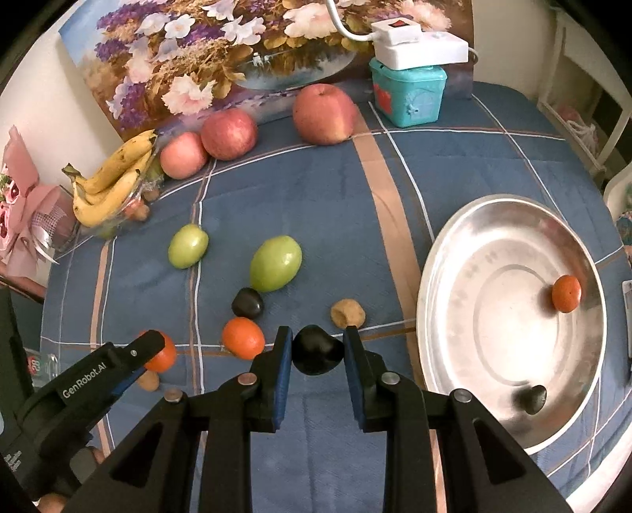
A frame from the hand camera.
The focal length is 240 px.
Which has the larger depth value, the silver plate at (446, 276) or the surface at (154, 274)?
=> The surface at (154, 274) is further.
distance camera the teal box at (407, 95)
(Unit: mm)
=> Approximately 212 millimetres.
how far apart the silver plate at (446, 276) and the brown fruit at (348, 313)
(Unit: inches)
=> ~3.5 inches
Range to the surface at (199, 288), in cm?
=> I'd say 23.6 centimetres.
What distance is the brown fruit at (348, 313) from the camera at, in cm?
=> Roughly 18.0 centimetres from the viewpoint.
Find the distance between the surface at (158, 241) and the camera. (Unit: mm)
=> Depth: 274 millimetres.
